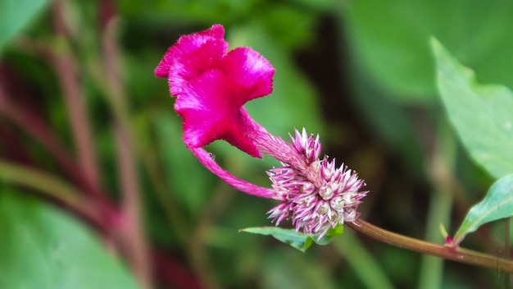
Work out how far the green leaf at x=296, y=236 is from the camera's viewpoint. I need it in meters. 0.254 meters
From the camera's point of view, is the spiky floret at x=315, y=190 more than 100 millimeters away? Yes
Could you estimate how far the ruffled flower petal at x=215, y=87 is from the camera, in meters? 0.238 meters
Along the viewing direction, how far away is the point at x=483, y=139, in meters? 0.298 meters
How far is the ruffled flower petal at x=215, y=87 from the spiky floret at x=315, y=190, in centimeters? 3.1 centimeters
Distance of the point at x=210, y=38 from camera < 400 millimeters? Yes
